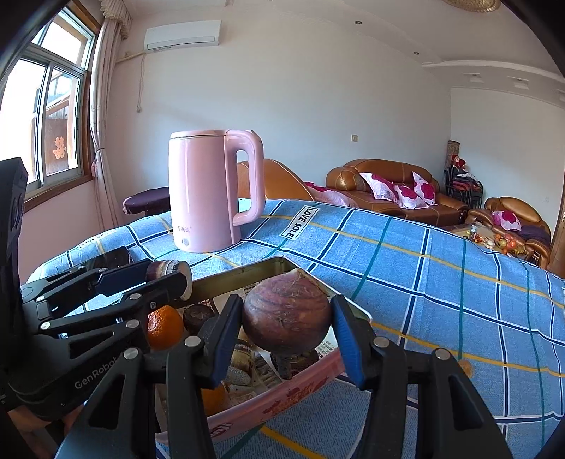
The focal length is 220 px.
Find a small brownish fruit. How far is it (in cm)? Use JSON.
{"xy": [287, 313], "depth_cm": 10.2}
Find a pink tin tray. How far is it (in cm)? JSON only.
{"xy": [240, 418], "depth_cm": 10.1}
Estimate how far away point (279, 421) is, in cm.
12.6
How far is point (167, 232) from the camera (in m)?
0.422
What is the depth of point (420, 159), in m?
2.896
